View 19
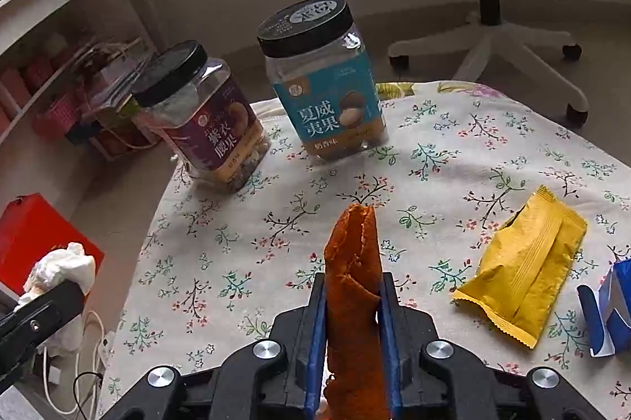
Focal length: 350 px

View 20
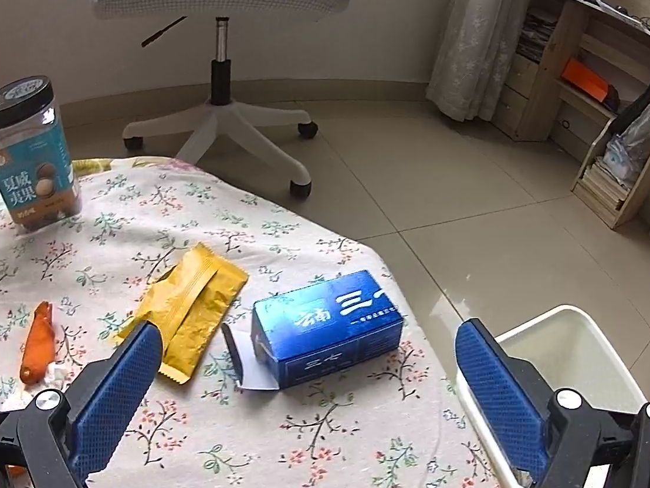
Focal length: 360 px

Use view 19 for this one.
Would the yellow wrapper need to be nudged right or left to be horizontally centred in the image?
Left.
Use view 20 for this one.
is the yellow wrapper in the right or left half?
Left.
